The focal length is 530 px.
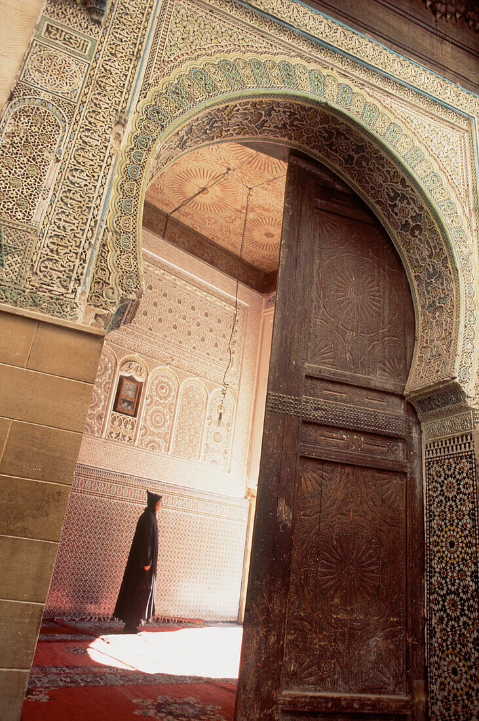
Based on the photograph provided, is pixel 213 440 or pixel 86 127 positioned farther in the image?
pixel 213 440

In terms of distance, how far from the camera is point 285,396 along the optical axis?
2.88m

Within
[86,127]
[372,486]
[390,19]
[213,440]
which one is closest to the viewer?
[86,127]

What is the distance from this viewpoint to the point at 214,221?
6.87 metres

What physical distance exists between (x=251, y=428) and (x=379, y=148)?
4590mm

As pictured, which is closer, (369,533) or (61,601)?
(369,533)

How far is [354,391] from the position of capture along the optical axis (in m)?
3.09

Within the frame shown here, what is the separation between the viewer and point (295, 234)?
3.21m

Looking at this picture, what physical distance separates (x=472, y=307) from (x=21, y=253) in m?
2.42

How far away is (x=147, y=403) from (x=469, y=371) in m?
4.07

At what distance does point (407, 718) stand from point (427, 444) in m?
1.38

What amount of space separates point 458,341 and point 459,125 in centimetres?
159

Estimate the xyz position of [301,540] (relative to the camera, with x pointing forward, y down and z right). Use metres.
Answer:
(2.70, 0.91, 0.31)

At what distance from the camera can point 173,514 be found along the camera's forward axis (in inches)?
242

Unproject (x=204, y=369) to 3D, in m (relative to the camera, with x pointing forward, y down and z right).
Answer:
(6.82, 0.11, -0.45)

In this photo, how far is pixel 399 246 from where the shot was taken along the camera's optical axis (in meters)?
3.46

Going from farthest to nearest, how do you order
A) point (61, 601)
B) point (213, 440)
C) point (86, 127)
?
point (213, 440), point (61, 601), point (86, 127)

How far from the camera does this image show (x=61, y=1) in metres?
2.64

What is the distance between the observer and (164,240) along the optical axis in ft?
22.1

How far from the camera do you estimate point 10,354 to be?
203 cm

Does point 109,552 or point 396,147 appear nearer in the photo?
point 396,147

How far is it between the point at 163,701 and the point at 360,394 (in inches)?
76.7

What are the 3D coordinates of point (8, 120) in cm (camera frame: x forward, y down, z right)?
(233, -105, -101)
